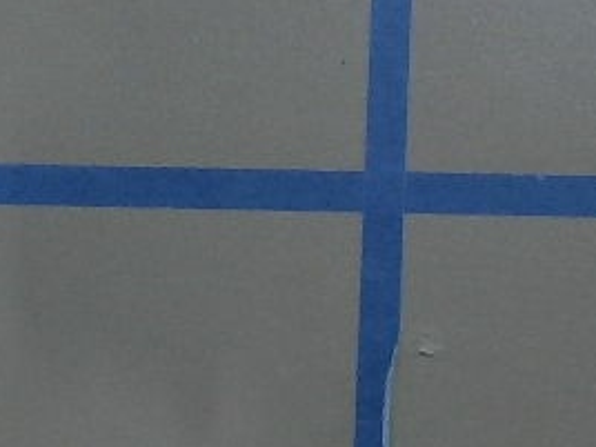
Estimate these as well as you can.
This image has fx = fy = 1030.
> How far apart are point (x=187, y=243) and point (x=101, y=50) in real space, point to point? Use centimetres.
Roughly 5.3 cm in a straight line.
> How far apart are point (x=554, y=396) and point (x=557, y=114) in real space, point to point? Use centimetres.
Roughly 6.8 cm in a straight line.
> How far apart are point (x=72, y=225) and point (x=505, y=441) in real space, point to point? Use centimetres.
Roughly 11.7 cm in a straight line.
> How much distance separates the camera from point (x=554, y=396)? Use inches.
9.4 in.
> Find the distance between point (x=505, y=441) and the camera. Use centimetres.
Somewhere near 24.1 cm.
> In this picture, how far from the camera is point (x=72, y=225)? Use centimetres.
It's roughly 25.9 cm from the lens.
